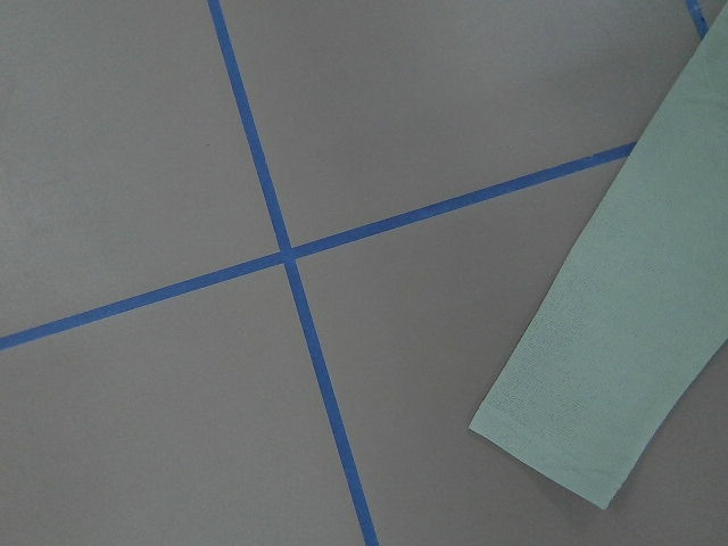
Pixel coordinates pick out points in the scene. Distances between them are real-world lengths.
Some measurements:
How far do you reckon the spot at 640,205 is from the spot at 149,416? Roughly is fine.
About 44 cm
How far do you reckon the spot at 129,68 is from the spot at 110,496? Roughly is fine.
About 36 cm
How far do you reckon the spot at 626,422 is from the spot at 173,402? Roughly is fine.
About 36 cm
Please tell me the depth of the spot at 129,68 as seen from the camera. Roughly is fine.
About 47 cm
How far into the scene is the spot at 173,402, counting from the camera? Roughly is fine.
About 43 cm
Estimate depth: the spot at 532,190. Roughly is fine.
About 44 cm
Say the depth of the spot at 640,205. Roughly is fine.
About 44 cm
